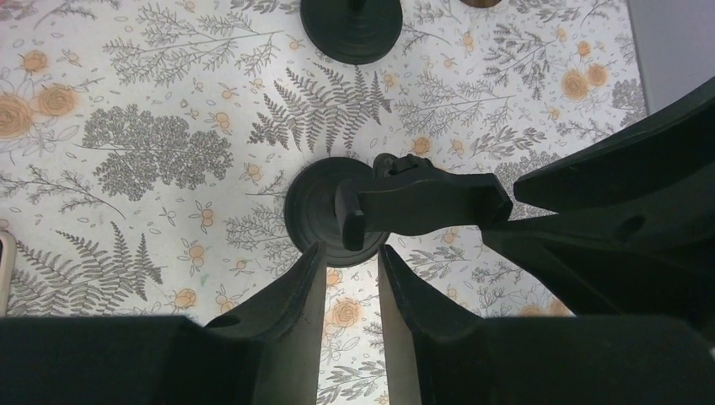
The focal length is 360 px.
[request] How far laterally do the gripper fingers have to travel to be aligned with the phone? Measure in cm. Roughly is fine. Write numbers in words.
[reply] Left: twenty-nine centimetres.
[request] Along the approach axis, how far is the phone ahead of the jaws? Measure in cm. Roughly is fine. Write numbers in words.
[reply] Eight centimetres.
